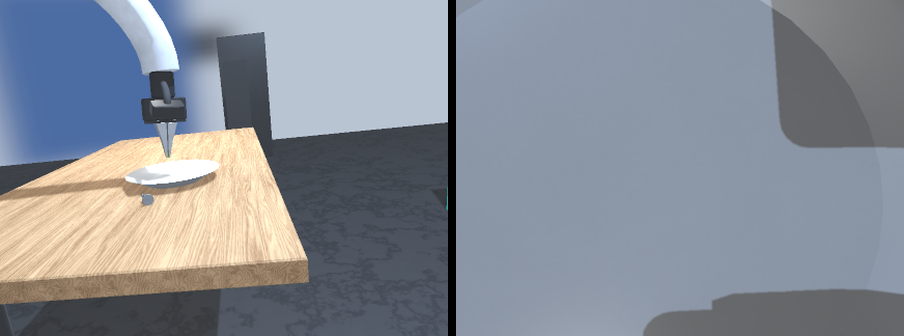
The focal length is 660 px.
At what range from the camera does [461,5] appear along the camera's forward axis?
13.0 centimetres

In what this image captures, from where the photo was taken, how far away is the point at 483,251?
0.15 metres

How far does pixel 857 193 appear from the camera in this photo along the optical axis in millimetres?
145

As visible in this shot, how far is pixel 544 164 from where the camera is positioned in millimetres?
141

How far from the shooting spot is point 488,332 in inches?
5.99

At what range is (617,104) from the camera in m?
0.14

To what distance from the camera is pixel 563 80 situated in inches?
5.34
